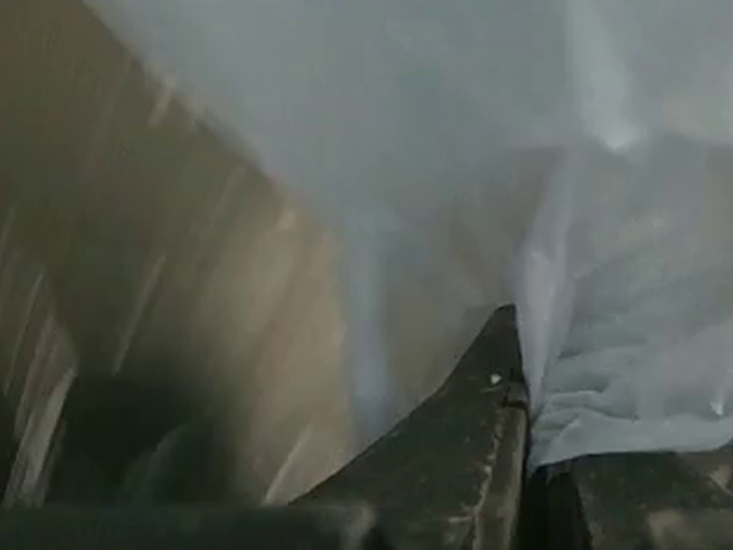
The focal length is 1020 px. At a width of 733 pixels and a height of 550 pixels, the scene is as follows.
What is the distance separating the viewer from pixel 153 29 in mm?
192

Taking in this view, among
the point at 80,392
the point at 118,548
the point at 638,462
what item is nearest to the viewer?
the point at 118,548

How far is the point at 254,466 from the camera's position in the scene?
19.8 cm

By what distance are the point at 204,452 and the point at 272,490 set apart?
15 mm

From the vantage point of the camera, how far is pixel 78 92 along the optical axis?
0.622 feet

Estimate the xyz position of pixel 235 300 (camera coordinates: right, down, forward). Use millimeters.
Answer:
(-24, 5, 199)

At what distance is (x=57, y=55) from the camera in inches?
7.41

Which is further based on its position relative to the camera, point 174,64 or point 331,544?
point 174,64

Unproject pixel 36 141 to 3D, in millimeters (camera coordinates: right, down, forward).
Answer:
(-56, -23, 186)

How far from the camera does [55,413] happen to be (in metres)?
0.18

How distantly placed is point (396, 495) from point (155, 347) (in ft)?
0.38

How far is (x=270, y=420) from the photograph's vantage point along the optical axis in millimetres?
200

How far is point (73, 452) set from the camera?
18.5cm

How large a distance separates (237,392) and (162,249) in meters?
0.03

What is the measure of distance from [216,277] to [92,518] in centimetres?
16.3

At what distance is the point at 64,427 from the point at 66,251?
3.0 centimetres

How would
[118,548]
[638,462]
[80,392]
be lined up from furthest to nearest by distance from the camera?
1. [80,392]
2. [638,462]
3. [118,548]

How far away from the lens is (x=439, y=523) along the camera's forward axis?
0.249ft

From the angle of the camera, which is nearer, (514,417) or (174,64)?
(514,417)

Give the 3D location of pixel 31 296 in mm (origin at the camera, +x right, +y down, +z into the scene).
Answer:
(-55, 3, 184)

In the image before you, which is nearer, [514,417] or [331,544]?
[331,544]

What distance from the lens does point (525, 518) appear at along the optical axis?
0.09 metres
